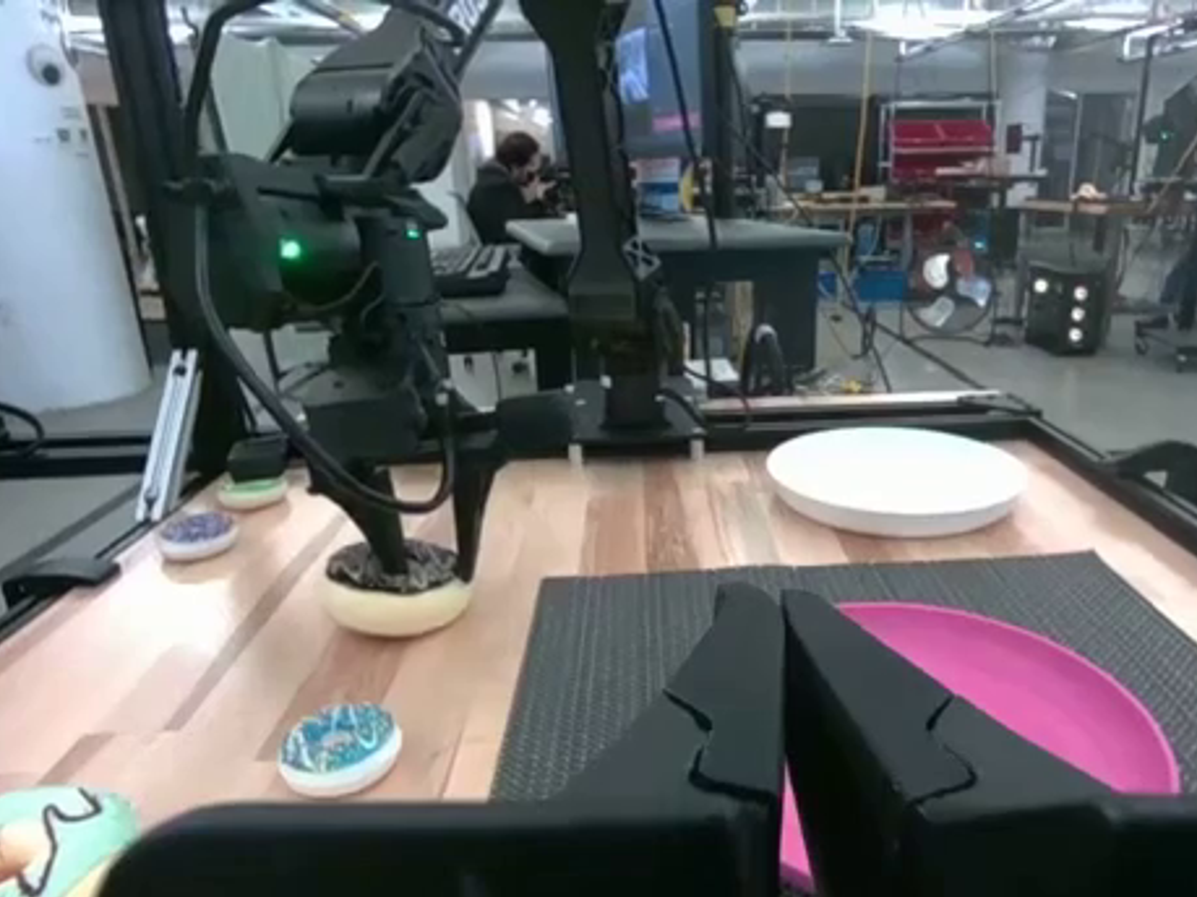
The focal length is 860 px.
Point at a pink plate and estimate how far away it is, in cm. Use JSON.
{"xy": [1015, 674], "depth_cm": 39.9}
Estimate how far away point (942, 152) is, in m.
3.596
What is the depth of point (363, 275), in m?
0.426
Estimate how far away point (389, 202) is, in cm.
43.5
